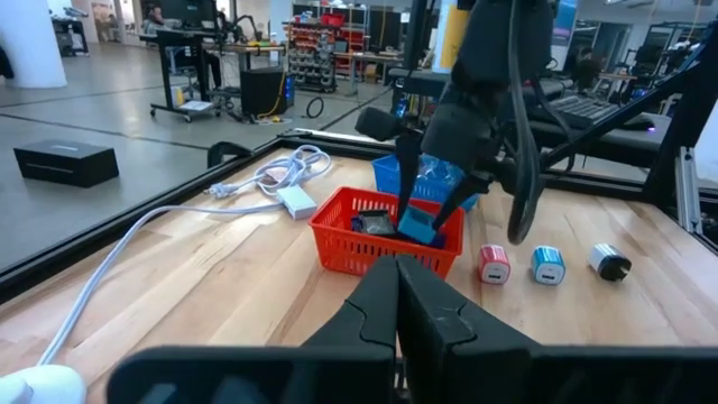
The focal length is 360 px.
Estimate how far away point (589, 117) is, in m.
0.888
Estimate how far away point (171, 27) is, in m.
3.542
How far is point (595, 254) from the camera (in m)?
0.429
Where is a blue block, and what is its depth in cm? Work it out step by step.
Pixel: (548, 266)
Edges: (548, 246), (548, 284)
Size in the image = 284 − 246 = 38 px
Actual size ≈ 4.2 cm
Distance = focal length × actual size ÷ size in the image = 360 × 4.2 ÷ 38 = 39.8 cm
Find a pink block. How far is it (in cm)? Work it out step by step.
Pixel: (493, 264)
Edges: (494, 245), (494, 284)
Size in the image = 284 − 245 = 39 px
Actual size ≈ 4.2 cm
Distance = focal length × actual size ÷ size in the image = 360 × 4.2 ÷ 39 = 38.8 cm
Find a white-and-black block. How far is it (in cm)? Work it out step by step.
Pixel: (608, 262)
Edges: (597, 273), (619, 252)
Size in the image = √((619 − 597)² + (273 − 252)²) = 30 px
Actual size ≈ 3.3 cm
Distance = focal length × actual size ÷ size in the image = 360 × 3.3 ÷ 30 = 39.6 cm
